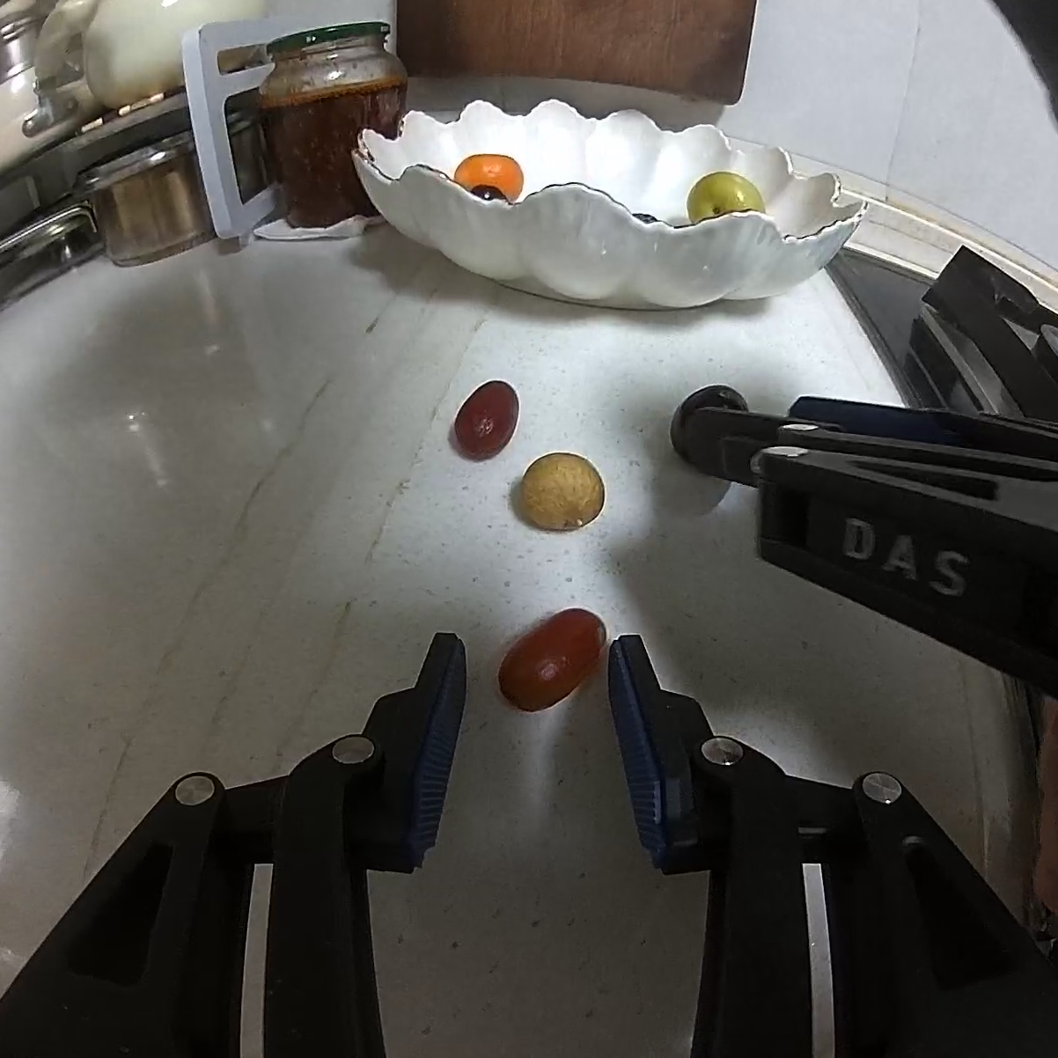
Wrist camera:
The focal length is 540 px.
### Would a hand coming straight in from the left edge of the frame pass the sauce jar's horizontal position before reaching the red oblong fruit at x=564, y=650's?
Yes.

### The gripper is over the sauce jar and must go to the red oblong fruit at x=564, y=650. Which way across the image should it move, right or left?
Right.

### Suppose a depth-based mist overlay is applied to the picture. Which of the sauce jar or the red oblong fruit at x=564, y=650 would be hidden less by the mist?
The red oblong fruit.

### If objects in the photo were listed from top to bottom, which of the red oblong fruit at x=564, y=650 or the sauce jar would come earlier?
The sauce jar.

